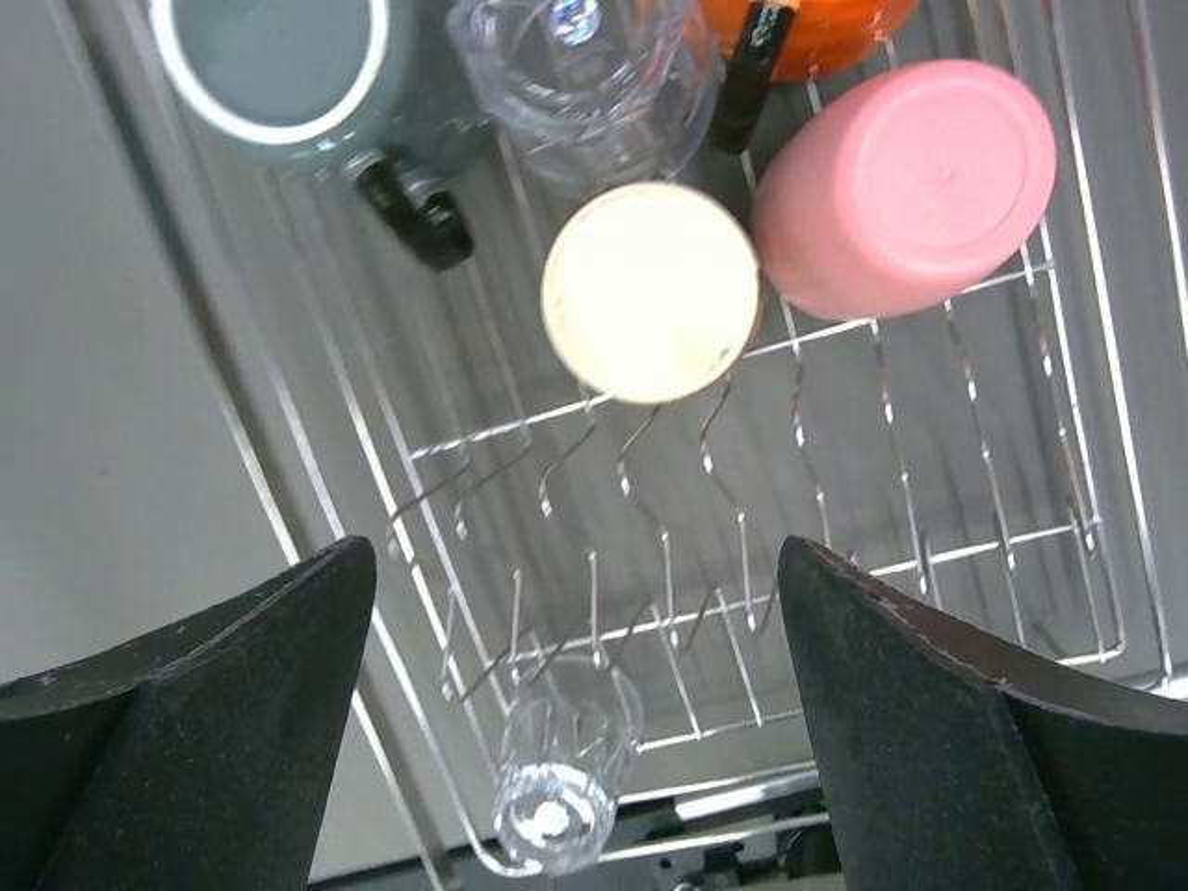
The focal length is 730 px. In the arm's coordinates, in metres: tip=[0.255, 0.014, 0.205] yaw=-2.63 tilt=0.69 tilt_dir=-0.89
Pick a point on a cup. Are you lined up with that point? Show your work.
Cup: pixel (904, 193)
Where the gripper would land if it went straight down: (639, 413)
Error right in the picture ≈ 0.074 m
Error up in the picture ≈ 0.078 m
Picture right, in the arm's axes = (cos(yaw), sin(yaw)) = (cos(-2.63), sin(-2.63)) = (-0.872, -0.490)
Picture up, in the arm's axes = (-sin(yaw), cos(yaw)) = (0.490, -0.872)
Move = error right × picture right + error up × picture up = 0.074 × (-0.872, -0.490) + 0.078 × (0.490, -0.872) = (-0.026, -0.104) m
Target = tip + move = (0.255, 0.014) + (-0.026, -0.104) = (0.229, -0.090) m
Length of the move = √((-0.026)² + (-0.104)²) = 0.107 m
Lined up (within 0.02 m)? 0.107 ≥ 0.02, so no
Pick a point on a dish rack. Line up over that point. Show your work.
Dish rack: pixel (563, 520)
Where the gripper would land if it went straight down: (639, 413)
Error right in the picture ≈ -0.036 m
Error up in the picture ≈ -0.054 m
Picture right, in the arm's axes = (cos(yaw), sin(yaw)) = (cos(-2.63), sin(-2.63)) = (-0.872, -0.490)
Picture up, in the arm's axes = (-sin(yaw), cos(yaw)) = (0.490, -0.872)
Move = error right × picture right + error up × picture up = -0.036 × (-0.872, -0.490) + (-0.054) × (0.490, -0.872) = (0.005, 0.065) m
Target = tip + move = (0.255, 0.014) + (0.005, 0.065) = (0.260, 0.079) m
Length of the move = √(0.005² + 0.065²) = 0.065 m
Lined up before moving (within 0.02 m)? 0.065 ≥ 0.02, so no
